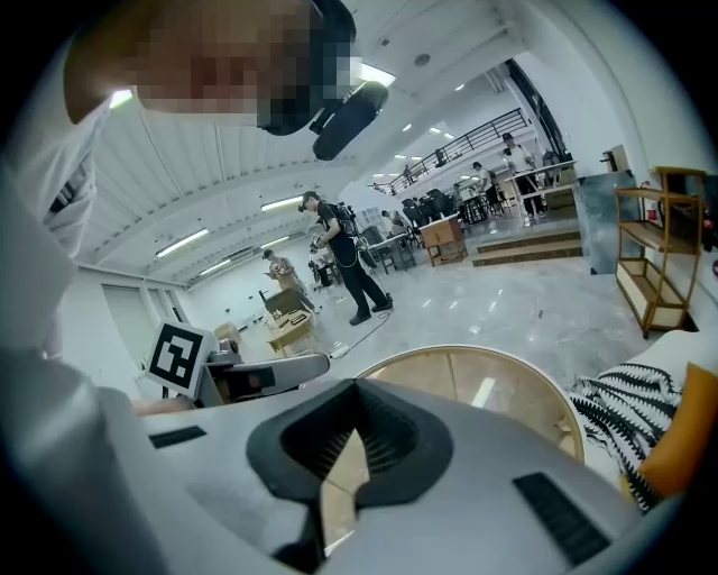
Along the depth axis, point [229, 252] lies beyond point [466, 316] by 3.06 metres.
In this image, the depth of point [267, 383] is roughly 0.14 metres.
Point [496, 201] appears at a camera distance of 3.42 metres.
